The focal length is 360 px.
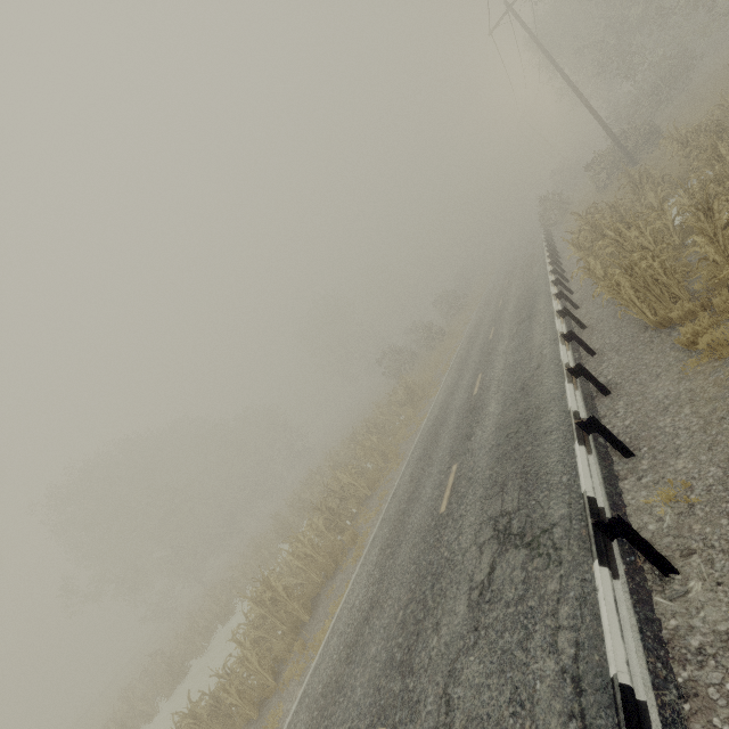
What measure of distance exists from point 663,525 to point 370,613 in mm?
5887

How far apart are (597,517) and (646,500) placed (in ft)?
3.88

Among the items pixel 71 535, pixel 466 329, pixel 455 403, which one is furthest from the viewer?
pixel 71 535

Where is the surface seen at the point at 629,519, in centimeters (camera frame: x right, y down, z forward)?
(345, 203, 475)

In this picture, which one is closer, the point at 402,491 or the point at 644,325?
the point at 644,325

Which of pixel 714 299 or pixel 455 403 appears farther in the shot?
pixel 455 403

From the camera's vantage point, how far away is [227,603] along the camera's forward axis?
67.7ft

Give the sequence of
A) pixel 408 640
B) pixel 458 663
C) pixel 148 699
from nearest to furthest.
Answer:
pixel 458 663 < pixel 408 640 < pixel 148 699

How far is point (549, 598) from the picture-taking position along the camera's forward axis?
15.2 ft

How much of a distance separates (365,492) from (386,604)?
27.1 feet

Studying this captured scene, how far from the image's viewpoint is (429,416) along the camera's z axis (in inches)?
659

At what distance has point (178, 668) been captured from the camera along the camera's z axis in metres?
19.0

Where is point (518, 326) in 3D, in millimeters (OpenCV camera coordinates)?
(6656, -1646, 15719)

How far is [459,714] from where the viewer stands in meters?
4.36

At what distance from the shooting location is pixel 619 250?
9273 mm

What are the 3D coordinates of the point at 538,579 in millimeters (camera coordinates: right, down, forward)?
(2374, 2934, 4980)

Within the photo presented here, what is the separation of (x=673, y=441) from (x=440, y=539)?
456 centimetres

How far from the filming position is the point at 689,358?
620 cm

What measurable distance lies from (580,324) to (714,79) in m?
23.5

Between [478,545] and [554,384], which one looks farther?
[554,384]
